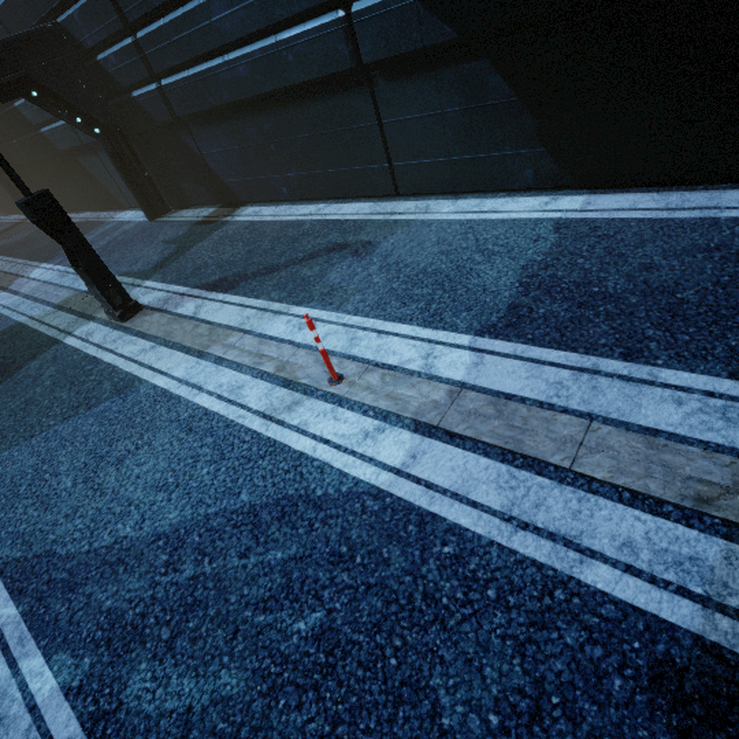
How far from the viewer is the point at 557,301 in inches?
208

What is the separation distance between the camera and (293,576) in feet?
11.8

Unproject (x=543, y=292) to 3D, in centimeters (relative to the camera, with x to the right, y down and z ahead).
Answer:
(212, -93, 549)

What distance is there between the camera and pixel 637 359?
14.1 feet

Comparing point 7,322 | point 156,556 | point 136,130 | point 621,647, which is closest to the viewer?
point 621,647

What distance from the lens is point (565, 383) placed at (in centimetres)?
432

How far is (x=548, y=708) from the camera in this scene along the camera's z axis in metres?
2.52

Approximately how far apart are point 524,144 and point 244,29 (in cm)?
563

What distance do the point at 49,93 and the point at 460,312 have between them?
1277 centimetres

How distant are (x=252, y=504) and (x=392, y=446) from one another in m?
1.52

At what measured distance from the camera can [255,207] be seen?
11.7 metres

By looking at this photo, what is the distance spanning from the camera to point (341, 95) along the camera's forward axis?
8390 mm

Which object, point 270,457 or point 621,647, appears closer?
point 621,647

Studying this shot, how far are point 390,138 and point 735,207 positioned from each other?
5.45 meters

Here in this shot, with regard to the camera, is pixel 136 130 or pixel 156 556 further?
pixel 136 130

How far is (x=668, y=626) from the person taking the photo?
2.67 meters

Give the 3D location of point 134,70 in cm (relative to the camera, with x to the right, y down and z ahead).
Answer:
(-571, -722, 1085)

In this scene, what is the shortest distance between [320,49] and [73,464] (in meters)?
7.72

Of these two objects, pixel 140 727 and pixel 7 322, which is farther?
pixel 7 322

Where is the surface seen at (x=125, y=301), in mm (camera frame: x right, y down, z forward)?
(-4811, -1311, 8534)

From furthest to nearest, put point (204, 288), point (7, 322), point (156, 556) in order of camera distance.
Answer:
point (7, 322) → point (204, 288) → point (156, 556)

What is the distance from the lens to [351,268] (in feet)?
24.5

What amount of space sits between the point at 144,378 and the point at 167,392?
0.80 meters
